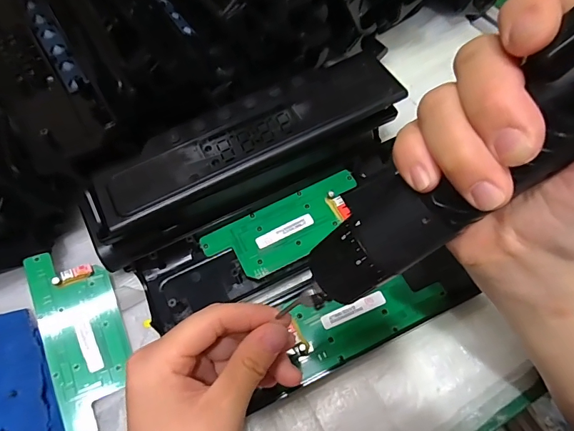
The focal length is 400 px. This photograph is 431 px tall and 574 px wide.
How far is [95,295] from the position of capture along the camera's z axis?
0.309m

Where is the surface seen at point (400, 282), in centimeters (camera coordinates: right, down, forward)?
(8.4, 5.0, 29.9)

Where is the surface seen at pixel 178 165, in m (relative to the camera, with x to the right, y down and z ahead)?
(-0.080, -0.036, 0.297)

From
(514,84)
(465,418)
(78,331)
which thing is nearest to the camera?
(514,84)

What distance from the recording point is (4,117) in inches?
11.98

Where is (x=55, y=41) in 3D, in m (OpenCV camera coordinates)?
(-0.202, -0.152, 0.355)

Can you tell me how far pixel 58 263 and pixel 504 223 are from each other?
0.324 m

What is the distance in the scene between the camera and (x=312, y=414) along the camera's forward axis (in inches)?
10.63

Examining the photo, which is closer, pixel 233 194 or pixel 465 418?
pixel 465 418

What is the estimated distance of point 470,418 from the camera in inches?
10.52

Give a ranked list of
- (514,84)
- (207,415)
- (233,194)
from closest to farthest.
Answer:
(514,84)
(207,415)
(233,194)

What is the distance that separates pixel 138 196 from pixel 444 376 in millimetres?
249

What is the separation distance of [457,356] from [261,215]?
18.0 cm

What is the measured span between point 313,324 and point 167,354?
12.2 cm

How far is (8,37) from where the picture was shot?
37.3cm

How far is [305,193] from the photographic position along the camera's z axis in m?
0.342

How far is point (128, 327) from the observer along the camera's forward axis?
0.306 meters

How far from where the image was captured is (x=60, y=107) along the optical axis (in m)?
0.328

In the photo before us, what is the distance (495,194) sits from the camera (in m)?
0.138

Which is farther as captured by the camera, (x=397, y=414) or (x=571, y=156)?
(x=397, y=414)

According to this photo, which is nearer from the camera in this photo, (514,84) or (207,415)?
(514,84)

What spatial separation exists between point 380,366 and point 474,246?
144 millimetres

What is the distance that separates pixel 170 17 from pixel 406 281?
288 mm
